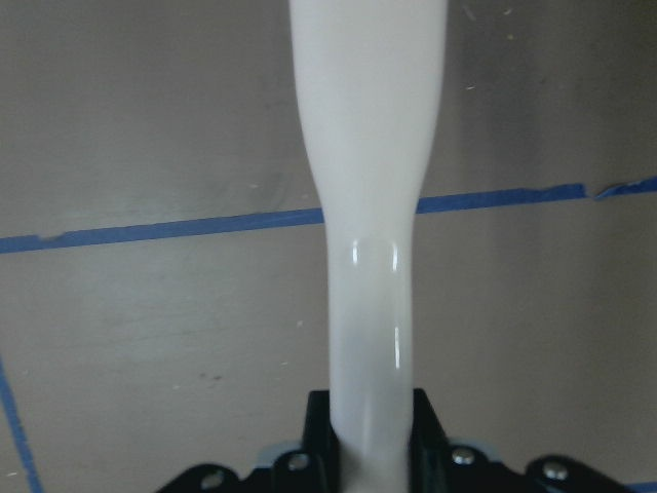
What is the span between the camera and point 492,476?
0.349 feet

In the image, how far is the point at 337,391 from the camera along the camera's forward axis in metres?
0.129

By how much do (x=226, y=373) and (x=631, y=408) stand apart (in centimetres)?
29.2

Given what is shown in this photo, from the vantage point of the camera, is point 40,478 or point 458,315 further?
point 40,478

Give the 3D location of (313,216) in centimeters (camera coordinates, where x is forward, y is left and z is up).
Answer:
(29.6, 1.0, 2.0)

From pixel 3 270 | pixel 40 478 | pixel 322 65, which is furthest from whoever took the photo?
pixel 40 478

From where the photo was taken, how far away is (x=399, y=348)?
4.99 inches

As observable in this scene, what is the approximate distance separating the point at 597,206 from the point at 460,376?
14.3cm

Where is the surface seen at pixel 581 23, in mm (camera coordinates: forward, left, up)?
(263, -140, 125)

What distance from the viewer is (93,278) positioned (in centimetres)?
30.8

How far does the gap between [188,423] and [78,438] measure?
83 mm

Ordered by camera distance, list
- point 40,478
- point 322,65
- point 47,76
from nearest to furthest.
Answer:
point 322,65 < point 47,76 < point 40,478

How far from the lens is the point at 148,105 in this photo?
0.903 feet

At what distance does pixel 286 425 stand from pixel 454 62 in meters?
0.266

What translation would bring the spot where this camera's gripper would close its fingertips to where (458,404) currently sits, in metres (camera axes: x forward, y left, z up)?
(0.180, -0.080, -0.054)

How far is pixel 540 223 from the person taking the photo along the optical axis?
29.9 cm

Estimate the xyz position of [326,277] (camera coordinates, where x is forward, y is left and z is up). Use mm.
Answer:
(309, 2, -19)

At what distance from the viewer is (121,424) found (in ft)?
1.126

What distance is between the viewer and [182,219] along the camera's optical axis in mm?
296

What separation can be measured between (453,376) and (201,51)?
10.35 inches

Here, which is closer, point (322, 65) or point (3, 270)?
point (322, 65)

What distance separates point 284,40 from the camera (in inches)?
10.44

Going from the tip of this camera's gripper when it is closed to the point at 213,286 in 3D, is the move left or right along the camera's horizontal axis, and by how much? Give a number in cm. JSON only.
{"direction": "left", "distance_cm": 8.8}

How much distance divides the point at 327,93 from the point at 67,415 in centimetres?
33.1

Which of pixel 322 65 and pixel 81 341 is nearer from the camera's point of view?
pixel 322 65

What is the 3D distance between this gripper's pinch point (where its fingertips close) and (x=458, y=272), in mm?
170

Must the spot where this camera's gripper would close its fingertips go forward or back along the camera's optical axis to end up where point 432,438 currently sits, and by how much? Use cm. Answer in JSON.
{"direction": "back", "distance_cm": 3.5}
